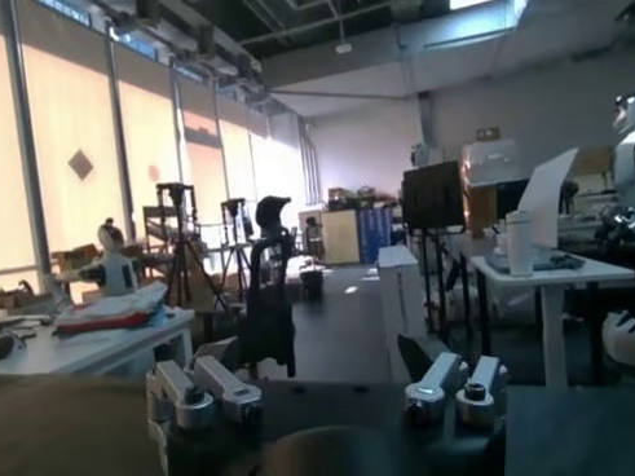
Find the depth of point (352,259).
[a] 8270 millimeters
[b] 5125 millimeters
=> [a] 8270 millimeters
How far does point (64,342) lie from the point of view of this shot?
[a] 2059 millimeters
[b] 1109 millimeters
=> [b] 1109 millimeters
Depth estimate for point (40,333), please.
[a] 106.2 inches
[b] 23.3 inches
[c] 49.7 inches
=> [c] 49.7 inches
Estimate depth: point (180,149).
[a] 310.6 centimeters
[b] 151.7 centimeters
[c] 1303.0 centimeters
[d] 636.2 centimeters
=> [d] 636.2 centimeters
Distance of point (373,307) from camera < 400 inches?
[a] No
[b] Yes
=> [b] Yes
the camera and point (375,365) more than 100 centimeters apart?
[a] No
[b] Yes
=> [b] Yes
